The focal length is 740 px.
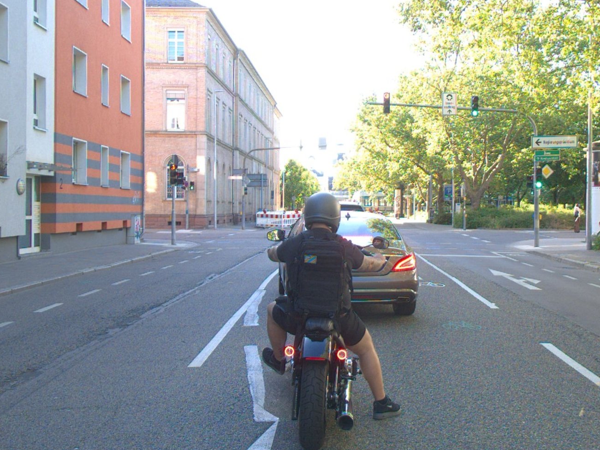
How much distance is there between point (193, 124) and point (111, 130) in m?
21.3

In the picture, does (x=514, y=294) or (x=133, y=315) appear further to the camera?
(x=514, y=294)

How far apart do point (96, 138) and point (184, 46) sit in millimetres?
24266

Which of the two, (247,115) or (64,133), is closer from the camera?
(64,133)

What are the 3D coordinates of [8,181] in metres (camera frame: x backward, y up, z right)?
(-19.23, 1.04, -7.27)

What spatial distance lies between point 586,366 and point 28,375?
211 inches

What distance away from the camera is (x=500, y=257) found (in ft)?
77.8

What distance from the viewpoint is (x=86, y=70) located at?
81.9 ft

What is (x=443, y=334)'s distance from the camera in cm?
884

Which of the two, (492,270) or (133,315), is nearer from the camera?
(133,315)

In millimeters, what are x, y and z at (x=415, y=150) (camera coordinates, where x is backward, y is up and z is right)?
(-68923, 6669, 10826)

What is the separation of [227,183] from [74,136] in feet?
112

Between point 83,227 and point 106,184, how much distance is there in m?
2.97

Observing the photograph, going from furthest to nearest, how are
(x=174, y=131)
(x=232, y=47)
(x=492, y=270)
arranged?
1. (x=232, y=47)
2. (x=174, y=131)
3. (x=492, y=270)

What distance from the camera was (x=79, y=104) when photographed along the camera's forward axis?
24.2 metres

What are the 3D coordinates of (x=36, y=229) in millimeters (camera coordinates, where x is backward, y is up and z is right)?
(-22148, -127, -7565)

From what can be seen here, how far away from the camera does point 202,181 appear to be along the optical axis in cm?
4870

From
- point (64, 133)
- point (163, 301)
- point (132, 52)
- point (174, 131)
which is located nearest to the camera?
point (163, 301)

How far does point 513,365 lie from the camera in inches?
284

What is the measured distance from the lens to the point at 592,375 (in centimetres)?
679

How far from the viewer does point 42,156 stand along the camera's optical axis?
21.6 m

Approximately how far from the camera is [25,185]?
19946mm

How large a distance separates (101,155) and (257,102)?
49420 mm
